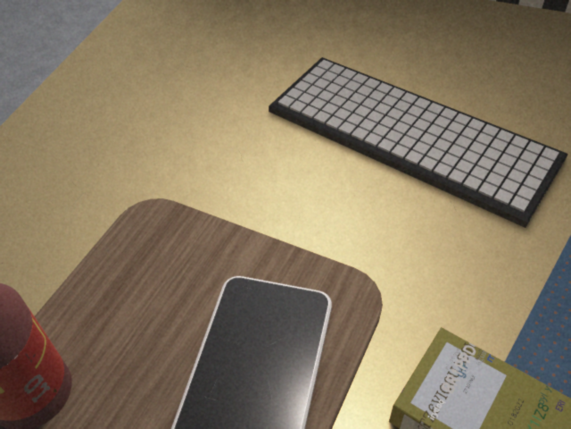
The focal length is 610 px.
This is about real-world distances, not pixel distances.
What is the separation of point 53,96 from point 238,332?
62.6 cm

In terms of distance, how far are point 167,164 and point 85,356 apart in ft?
1.404

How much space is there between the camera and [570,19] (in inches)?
37.33

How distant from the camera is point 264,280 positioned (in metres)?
0.398

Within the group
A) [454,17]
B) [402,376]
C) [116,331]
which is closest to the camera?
[116,331]

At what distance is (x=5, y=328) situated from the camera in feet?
0.932

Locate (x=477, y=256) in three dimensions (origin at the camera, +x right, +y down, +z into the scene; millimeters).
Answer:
(209, 46, 663)

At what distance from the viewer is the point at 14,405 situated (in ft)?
1.033

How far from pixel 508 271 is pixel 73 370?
46.5 cm

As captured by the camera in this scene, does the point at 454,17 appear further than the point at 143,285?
Yes

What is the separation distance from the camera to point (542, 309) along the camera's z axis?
619mm

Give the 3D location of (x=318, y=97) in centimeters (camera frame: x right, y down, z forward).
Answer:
(4.4, -15.6, 82.0)

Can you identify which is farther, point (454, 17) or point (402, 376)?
point (454, 17)

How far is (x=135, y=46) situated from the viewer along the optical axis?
0.935m

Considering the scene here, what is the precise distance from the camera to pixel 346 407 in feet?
1.835

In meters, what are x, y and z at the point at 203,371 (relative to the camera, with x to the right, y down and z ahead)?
(-0.047, 0.089, 0.349)

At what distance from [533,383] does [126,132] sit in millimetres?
569

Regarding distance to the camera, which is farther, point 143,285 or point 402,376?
point 402,376

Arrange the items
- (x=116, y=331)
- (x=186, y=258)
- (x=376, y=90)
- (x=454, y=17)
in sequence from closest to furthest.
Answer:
(x=116, y=331), (x=186, y=258), (x=376, y=90), (x=454, y=17)

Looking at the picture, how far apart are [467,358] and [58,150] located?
0.559 m

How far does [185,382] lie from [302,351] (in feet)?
0.231

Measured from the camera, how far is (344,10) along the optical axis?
0.982 m

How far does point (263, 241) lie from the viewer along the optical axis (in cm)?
41.8
